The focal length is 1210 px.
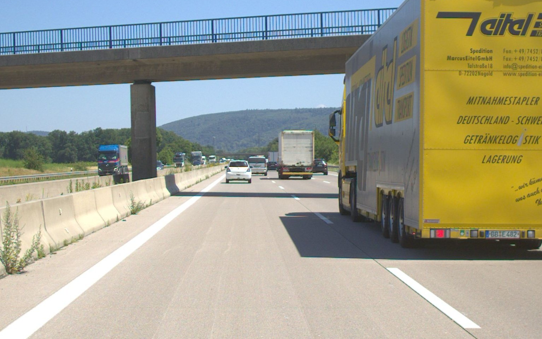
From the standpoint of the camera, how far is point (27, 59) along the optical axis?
5337 centimetres

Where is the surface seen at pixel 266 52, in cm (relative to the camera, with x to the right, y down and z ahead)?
(-17, -483, 5026)

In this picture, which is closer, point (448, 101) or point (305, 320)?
point (305, 320)

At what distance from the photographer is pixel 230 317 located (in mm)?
11540

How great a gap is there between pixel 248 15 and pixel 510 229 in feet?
111

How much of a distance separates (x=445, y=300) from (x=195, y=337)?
3708 millimetres

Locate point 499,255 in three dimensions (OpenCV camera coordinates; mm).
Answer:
(3605, 1346, 19139)

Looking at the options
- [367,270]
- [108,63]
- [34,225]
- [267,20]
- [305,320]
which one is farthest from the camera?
[108,63]

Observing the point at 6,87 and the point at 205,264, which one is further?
the point at 6,87

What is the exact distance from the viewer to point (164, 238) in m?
22.7

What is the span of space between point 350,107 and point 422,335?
75.0 ft

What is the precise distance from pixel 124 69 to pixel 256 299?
4134 centimetres

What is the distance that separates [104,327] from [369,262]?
7545mm

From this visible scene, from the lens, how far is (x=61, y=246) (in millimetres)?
19375

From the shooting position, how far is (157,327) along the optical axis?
10.9 metres

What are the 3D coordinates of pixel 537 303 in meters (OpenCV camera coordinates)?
(2.80, 1.40, 12.75)

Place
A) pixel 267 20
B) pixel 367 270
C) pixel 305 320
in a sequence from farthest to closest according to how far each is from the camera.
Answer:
pixel 267 20, pixel 367 270, pixel 305 320

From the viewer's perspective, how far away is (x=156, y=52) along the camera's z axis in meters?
51.2

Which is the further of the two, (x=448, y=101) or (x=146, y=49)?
(x=146, y=49)

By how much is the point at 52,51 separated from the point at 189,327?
43.4 m

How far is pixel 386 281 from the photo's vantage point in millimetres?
15021

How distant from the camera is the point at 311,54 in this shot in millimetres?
50429

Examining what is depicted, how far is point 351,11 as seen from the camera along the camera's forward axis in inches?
1904
